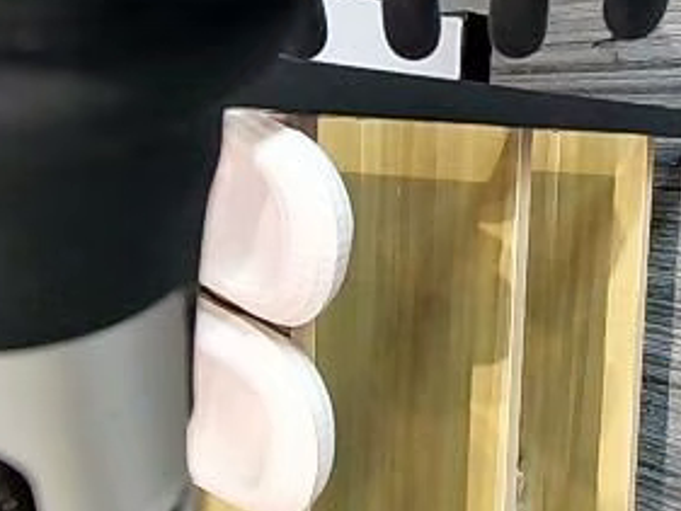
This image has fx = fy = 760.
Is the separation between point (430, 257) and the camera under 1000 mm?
yep

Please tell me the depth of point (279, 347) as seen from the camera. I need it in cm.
34.2 cm

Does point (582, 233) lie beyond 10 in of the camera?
yep

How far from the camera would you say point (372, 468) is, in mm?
575 mm

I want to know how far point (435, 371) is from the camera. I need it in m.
0.527 m

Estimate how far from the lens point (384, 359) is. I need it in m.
0.555 m

